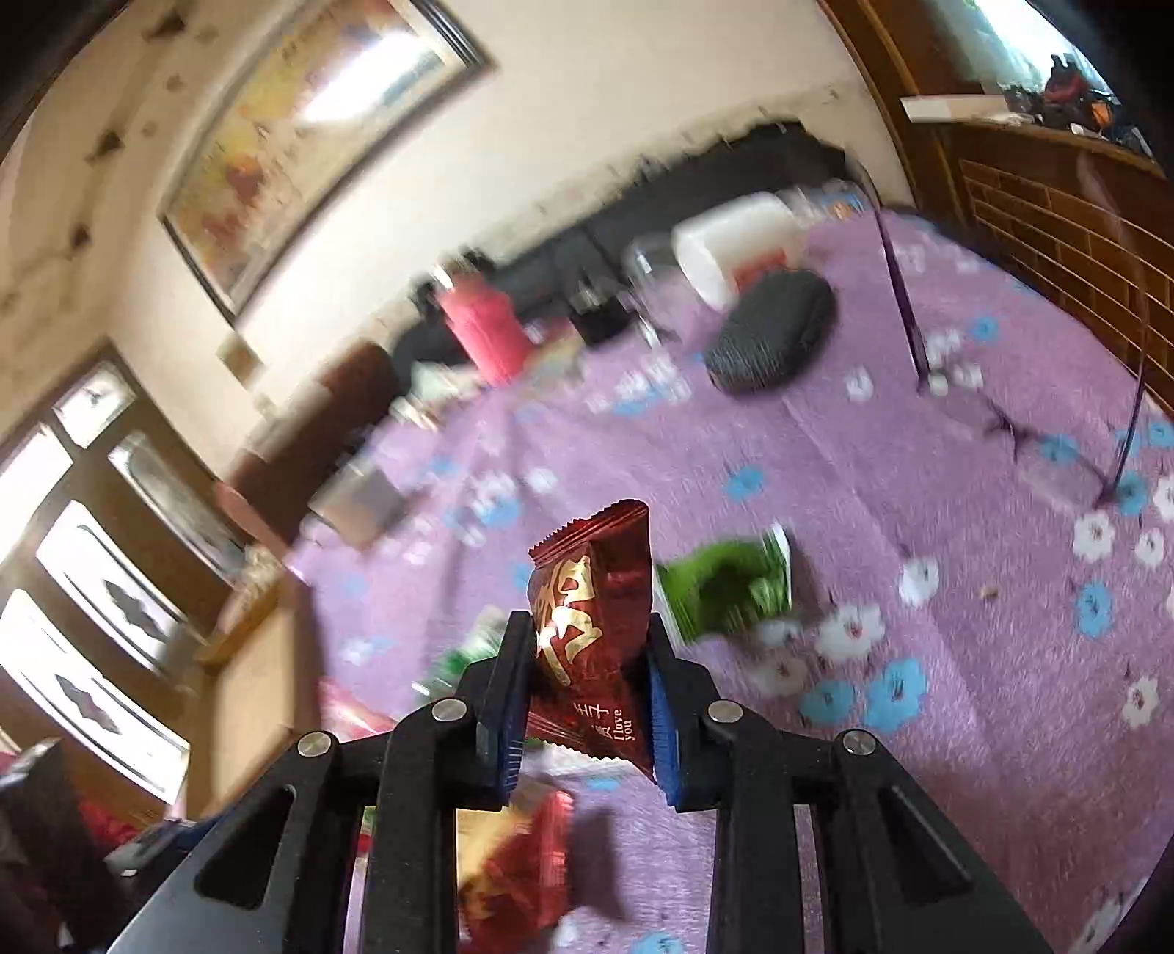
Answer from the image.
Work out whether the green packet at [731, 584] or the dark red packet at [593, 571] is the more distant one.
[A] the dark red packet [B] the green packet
B
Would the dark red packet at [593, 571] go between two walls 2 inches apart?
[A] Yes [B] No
A
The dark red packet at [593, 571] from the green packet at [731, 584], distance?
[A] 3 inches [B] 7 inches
A
